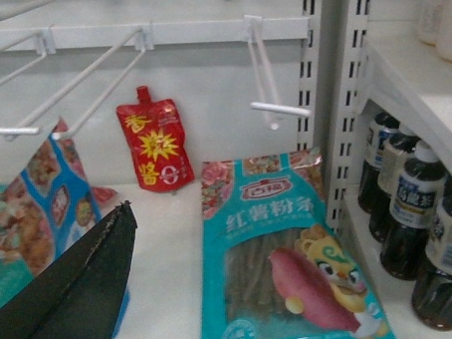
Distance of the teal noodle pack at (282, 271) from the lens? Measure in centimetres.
45.5 cm
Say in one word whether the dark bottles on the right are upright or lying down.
Upright
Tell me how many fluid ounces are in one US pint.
16 fluid ounces
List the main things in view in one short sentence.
There are two colourful food bags, a red spouted pouch, several dark bottles, white display hooks and part of a black gripper.
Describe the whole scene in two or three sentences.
A white store-style shelf holds a few packaged goods, with empty metal display hooks hanging from a rail above. A teal bag with a cartoon character and a red spouted pouch rest against the back panel, and another colourful bag is on the left, partly hidden by a dark gripper part. Dark bottles with labels stand on a shelf at the right.
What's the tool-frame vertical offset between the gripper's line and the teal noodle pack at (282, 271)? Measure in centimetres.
29.7 cm down
